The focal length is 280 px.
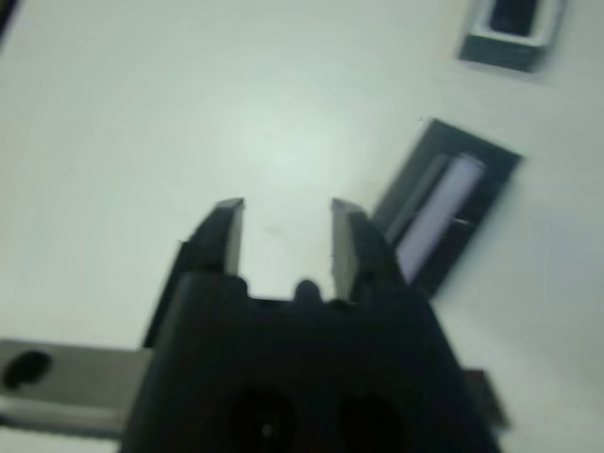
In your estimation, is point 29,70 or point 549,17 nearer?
point 549,17

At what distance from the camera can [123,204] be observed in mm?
270

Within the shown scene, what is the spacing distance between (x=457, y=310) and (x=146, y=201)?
26.4 centimetres

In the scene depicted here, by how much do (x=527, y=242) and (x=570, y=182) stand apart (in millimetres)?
43

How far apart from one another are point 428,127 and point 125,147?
0.887ft

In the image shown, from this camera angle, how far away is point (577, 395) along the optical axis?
0.476ft

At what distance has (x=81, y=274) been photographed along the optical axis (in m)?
0.281

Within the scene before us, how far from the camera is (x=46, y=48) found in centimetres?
34.1

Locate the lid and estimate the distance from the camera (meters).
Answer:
[444, 211], 0.161 meters

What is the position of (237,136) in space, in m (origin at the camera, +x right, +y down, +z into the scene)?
(-0.041, -0.078, 0.238)

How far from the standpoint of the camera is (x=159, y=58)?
0.276 m

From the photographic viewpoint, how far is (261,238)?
219 millimetres

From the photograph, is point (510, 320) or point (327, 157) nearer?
point (510, 320)

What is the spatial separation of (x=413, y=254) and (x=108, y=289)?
0.890 feet

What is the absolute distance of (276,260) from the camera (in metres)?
0.214

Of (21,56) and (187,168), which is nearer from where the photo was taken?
(187,168)

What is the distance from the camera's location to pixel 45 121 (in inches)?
12.71

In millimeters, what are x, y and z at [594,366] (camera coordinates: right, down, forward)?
(170, 77, 144)
